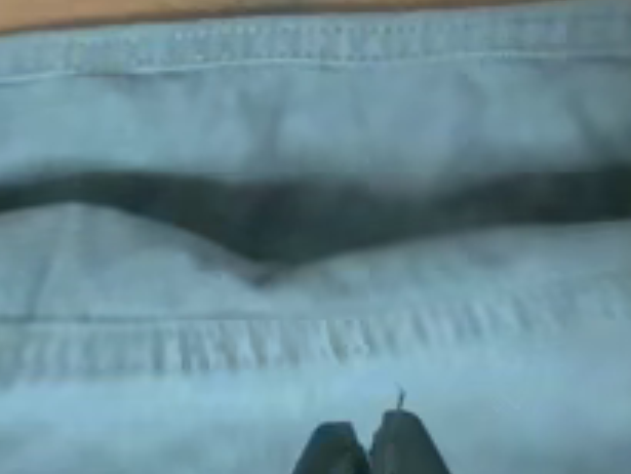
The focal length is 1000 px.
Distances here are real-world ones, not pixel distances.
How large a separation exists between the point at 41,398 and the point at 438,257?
0.098m

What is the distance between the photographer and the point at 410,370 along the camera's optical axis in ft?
0.706

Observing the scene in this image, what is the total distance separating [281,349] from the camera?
0.731ft

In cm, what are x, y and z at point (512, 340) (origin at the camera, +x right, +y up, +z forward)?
(4.1, -2.1, 20.8)

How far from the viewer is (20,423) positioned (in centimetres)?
24.0

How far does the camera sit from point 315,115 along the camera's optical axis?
0.786 ft

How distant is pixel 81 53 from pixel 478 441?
139 millimetres

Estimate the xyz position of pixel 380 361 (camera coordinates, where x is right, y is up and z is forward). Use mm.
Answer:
(14, -26, 217)

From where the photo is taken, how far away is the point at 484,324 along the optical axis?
20.9 cm

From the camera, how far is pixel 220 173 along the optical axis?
0.245 m

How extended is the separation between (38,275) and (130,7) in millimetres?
72

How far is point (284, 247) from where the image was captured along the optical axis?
23.8cm

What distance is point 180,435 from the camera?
232 mm

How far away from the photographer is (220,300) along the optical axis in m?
0.227

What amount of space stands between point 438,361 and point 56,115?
118mm

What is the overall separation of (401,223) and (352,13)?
53 mm

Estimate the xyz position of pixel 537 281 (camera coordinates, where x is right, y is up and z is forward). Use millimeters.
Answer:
(46, -9, 206)

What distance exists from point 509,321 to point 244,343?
0.059m
